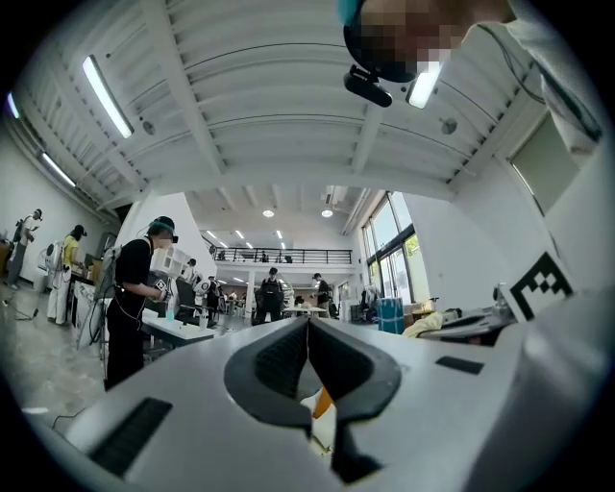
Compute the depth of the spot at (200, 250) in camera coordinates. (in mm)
Looks like 4487 mm.
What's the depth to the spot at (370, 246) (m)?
Depth: 6.268 m.
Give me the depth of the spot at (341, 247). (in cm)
Roughly 698.0 cm from the viewpoint.
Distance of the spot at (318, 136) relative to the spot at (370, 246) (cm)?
That's roughly 561.2 cm.
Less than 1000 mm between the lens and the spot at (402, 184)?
No.
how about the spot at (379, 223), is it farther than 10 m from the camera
No.
